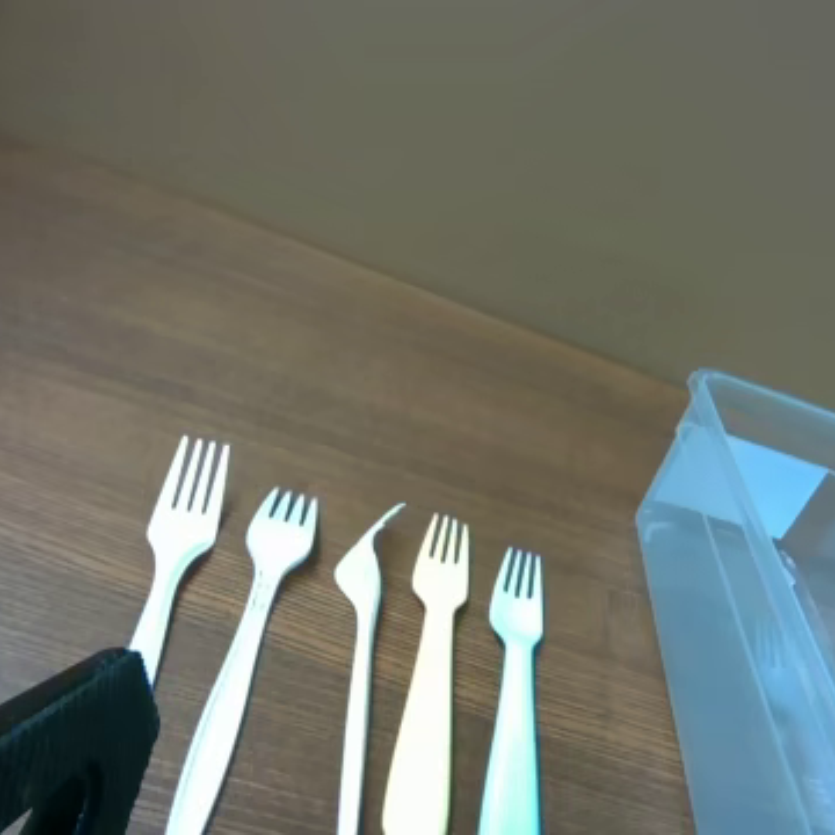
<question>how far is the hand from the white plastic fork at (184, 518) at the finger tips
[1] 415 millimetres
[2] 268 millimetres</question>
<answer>[2] 268 millimetres</answer>
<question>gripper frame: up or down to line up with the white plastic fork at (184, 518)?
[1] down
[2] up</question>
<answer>[1] down</answer>
